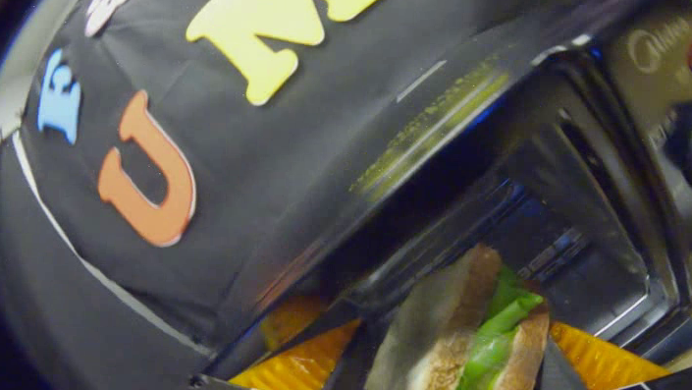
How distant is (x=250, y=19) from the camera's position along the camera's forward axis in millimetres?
457

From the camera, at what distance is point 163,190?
0.632 metres

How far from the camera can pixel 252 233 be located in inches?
24.68

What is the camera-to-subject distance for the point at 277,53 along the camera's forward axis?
47.0 cm

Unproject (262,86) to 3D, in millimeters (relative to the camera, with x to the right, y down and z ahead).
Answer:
(-151, -202, 498)

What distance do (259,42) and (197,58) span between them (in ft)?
0.440

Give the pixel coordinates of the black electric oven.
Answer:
(587,164)

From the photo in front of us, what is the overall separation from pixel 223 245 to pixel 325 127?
1.229 feet

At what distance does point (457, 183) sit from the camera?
73 mm

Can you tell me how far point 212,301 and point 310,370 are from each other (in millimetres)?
796

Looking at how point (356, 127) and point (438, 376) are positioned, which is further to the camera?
point (356, 127)

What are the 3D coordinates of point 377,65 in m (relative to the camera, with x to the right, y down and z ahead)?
(0.038, -0.229, 0.458)

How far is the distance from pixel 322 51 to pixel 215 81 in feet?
0.668

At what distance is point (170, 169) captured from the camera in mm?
599

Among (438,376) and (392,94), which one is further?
(392,94)

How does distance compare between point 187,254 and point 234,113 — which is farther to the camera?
point 187,254

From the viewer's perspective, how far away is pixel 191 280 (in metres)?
0.740

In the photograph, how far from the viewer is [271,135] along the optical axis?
1.728 ft
